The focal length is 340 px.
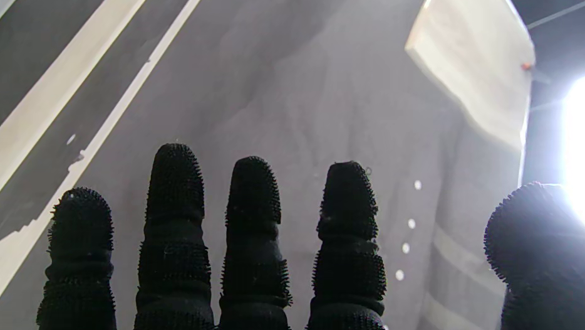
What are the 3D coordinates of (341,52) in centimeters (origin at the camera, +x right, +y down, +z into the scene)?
(9.1, -21.7, 69.3)

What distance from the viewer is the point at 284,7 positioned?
62.1cm

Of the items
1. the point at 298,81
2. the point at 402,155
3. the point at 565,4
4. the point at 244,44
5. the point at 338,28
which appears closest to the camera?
the point at 244,44

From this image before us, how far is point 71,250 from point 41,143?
37.1 centimetres

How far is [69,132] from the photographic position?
38.9 cm

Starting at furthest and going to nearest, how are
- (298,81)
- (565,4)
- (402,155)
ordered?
(565,4) → (402,155) → (298,81)

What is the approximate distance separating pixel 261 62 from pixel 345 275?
0.52 m

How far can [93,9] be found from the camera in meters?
0.42

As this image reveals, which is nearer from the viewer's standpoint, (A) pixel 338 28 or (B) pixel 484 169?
(A) pixel 338 28

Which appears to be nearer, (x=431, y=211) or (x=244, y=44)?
(x=244, y=44)

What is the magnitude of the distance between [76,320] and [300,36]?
623 mm

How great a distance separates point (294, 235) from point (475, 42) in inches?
31.01

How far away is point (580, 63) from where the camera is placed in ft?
8.72

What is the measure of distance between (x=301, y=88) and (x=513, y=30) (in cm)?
88.9

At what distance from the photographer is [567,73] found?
2697 mm

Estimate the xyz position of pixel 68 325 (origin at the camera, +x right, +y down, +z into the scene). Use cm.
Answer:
(-5.6, 4.0, 7.7)

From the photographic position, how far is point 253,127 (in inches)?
21.85

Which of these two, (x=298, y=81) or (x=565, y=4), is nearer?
(x=298, y=81)

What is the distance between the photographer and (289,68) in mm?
612

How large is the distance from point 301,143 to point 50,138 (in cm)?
38.2

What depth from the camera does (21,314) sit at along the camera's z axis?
333mm

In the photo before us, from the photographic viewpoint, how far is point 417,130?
31.76 inches

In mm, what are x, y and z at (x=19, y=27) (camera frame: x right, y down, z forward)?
(-318, -162, 366)
